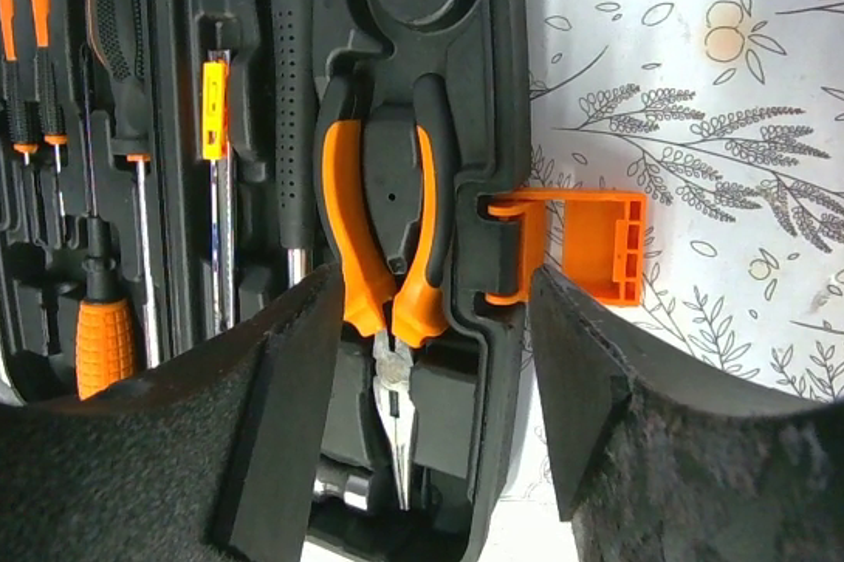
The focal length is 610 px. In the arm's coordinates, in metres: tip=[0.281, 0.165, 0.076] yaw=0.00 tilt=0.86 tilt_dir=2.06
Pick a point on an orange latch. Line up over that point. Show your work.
Orange latch: pixel (603, 220)
Spot straight below the gripper: (497, 246)
Error right in the image ≈ 0.025 m
Error up in the image ≈ 0.005 m
Image right, in the arm's axes = (cos(yaw), sin(yaw)) = (cos(0.00), sin(0.00)) = (1.000, 0.000)
Image up, in the arm's axes = (-sin(yaw), cos(yaw)) = (0.000, 1.000)
Move = error right × image right + error up × image up = 0.025 × (1.000, 0.000) + 0.005 × (0.000, 1.000) = (0.025, 0.005) m
New position = tip + move = (0.281, 0.165) + (0.025, 0.005) = (0.306, 0.170) m
Distance to move = √(0.025² + 0.005²) = 0.025 m
Lined up to begin with (within 0.02 m)? 0.025 ≥ 0.02, so no
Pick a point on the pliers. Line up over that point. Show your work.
Pliers: pixel (406, 316)
Spot straight below the gripper: (497, 246)
Error right in the image ≈ -0.034 m
Error up in the image ≈ -0.028 m
Image right, in the arm's axes = (cos(yaw), sin(yaw)) = (cos(0.00), sin(0.00)) = (1.000, 0.000)
Image up, in the arm's axes = (-sin(yaw), cos(yaw)) = (0.000, 1.000)
Move = error right × image right + error up × image up = -0.034 × (1.000, 0.000) + (-0.028) × (0.000, 1.000) = (-0.034, -0.028) m
New position = tip + move = (0.281, 0.165) + (-0.034, -0.028) = (0.247, 0.137) m
Distance to move = √((-0.034)² + (-0.028)²) = 0.044 m
Lined up to begin with (within 0.02 m)? 0.044 ≥ 0.02, so no
